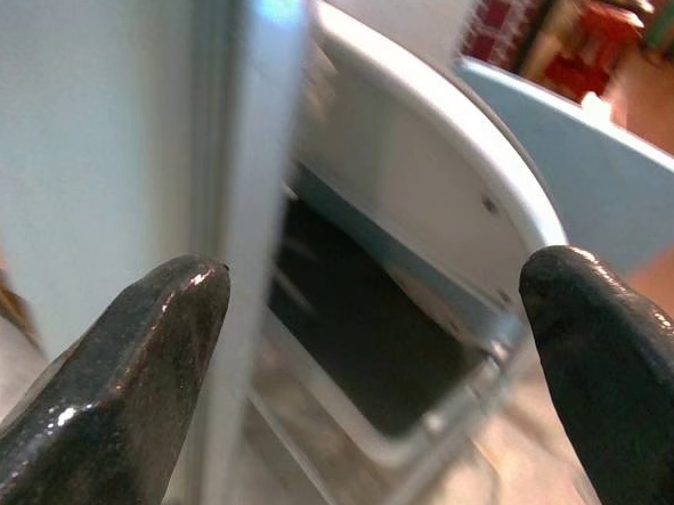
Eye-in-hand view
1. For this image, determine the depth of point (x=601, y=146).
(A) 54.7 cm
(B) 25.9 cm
A
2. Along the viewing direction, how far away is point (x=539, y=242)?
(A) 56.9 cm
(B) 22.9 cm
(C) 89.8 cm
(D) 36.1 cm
B
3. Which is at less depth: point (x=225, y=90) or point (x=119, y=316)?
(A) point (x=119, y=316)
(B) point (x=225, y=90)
A
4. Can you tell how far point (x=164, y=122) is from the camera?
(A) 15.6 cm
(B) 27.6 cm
A
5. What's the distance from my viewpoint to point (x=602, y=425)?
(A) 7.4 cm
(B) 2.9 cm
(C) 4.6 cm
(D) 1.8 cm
A
